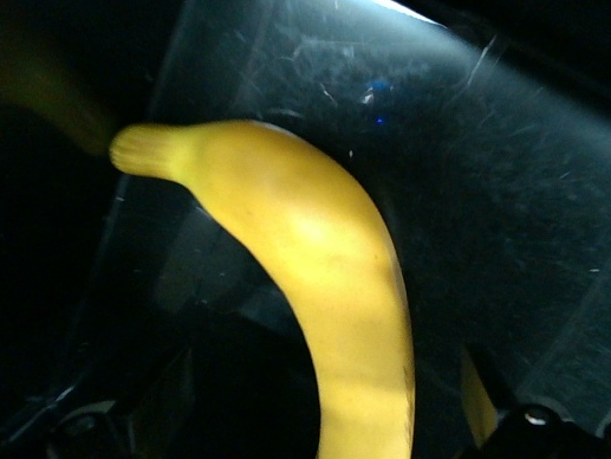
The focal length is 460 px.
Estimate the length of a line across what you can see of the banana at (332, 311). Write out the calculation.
Physical span ≈ 11.5 cm
Endpoints: (202, 125), (413, 427)
Span in pixels = √((413 - 202)² + (427 - 125)²) = 368 px
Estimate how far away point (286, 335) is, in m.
0.178
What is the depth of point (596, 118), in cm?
14.9
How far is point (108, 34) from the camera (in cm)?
12.6
